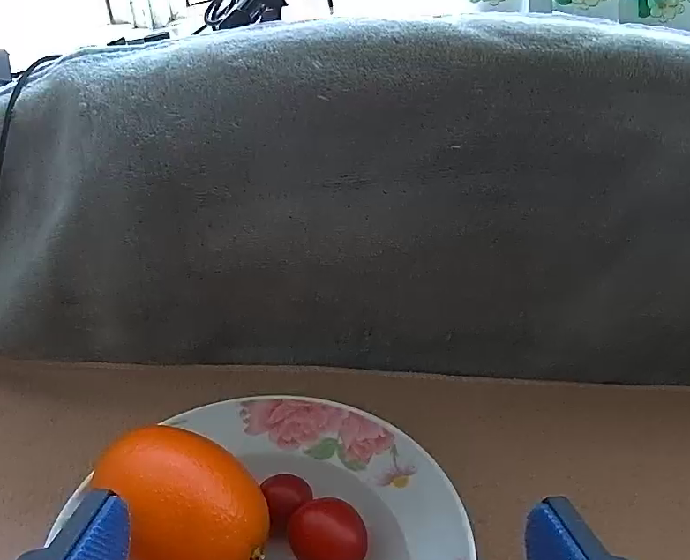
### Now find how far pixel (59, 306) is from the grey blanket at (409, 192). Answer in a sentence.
Taking depth into account, the grey blanket at (409, 192) and pixel (59, 306) are 203mm apart.

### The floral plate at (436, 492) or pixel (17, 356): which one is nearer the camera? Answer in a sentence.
Between the floral plate at (436, 492) and pixel (17, 356), the one closer to the camera is the floral plate at (436, 492).

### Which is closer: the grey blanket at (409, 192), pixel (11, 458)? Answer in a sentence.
Comparing the grey blanket at (409, 192) and pixel (11, 458), the smaller distance from the camera belongs to the grey blanket at (409, 192).

